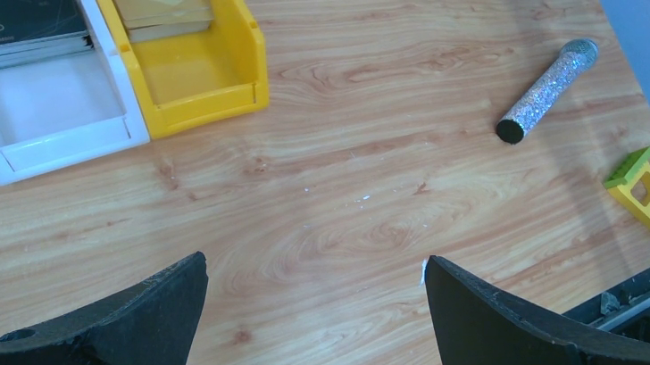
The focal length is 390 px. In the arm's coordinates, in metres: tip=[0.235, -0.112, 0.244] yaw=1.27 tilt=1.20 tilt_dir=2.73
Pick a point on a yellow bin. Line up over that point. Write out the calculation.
Yellow bin: at (197, 71)
Spot straight below the gripper: (244, 304)
Gap right in the picture ≈ -0.066 m
Gap up in the picture ≈ 0.238 m
Picture right, in the arm's axes = (cos(yaw), sin(yaw)) = (cos(1.27), sin(1.27)) = (0.296, 0.955)
Picture up, in the arm's axes = (-sin(yaw), cos(yaw)) = (-0.955, 0.296)
Move = gap right × picture right + gap up × picture up = -0.066 × (0.296, 0.955) + 0.238 × (-0.955, 0.296) = (-0.247, 0.007) m
Goal = tip + move = (0.235, -0.112) + (-0.247, 0.007) = (-0.012, -0.105) m
Distance to move = √((-0.247)² + 0.007²) = 0.247 m
Lined up to begin with (within 0.02 m)? 0.247 ≥ 0.02, so no
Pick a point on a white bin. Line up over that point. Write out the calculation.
White bin: at (45, 115)
Spot straight below the gripper: (244, 304)
Gap right in the picture ≈ -0.192 m
Gap up in the picture ≈ 0.160 m
Picture right, in the arm's axes = (cos(yaw), sin(yaw)) = (cos(1.27), sin(1.27)) = (0.296, 0.955)
Picture up, in the arm's axes = (-sin(yaw), cos(yaw)) = (-0.955, 0.296)
Move = gap right × picture right + gap up × picture up = -0.192 × (0.296, 0.955) + 0.160 × (-0.955, 0.296) = (-0.210, -0.136) m
Goal = tip + move = (0.235, -0.112) + (-0.210, -0.136) = (0.025, -0.248) m
Distance to move = √((-0.210)² + (-0.136)²) = 0.250 m
Lined up to begin with (within 0.02 m)? 0.250 ≥ 0.02, so no
